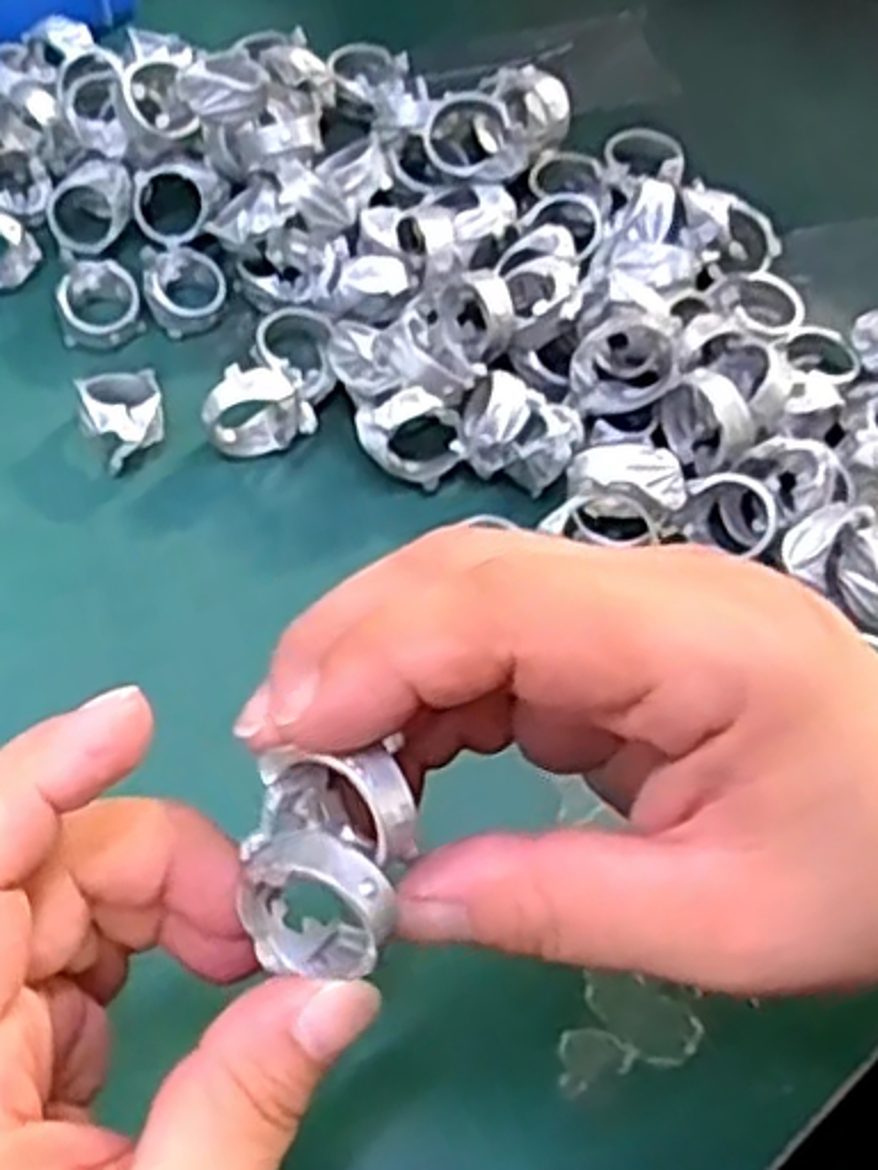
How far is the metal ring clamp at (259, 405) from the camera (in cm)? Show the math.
Edge pixels: (201, 411), (315, 412)
Actual size ~ 3.2 cm
Size in pixels = sqrt((315 - 201)**2 + (412 - 411)**2) = 114 px
Focal length ~ 1300 px
Depth = focal length * actual size / size in pixels = 1300 * 3.2 / 114 = 36.5 cm
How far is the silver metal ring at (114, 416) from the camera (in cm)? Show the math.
Edge pixels: (120, 372), (120, 475)
Actual size ~ 2.9 cm
Size in pixels = 475 - 372 = 103 px
Depth = focal length * actual size / size in pixels = 1300 * 2.9 / 103 = 36.6 cm
